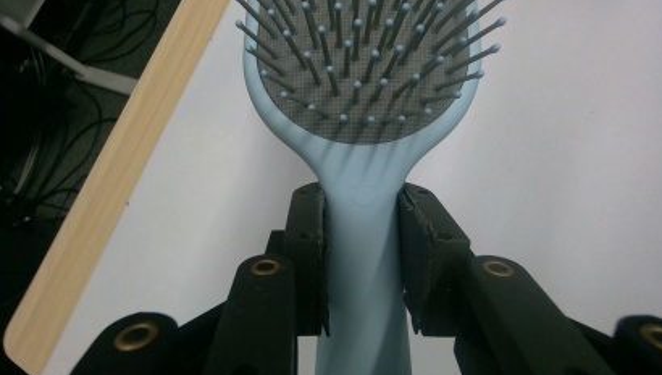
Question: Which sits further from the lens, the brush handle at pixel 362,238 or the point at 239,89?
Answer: Probably the point at 239,89.

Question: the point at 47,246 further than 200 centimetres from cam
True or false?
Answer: false

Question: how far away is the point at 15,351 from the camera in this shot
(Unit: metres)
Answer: It's about 0.375 metres away.

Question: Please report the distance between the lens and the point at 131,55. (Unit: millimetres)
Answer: The depth is 1430 millimetres.

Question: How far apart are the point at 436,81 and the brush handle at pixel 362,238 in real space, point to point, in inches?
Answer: Roughly 1.8 inches in a straight line.

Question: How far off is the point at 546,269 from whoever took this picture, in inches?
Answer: I'd say 9.6 inches.

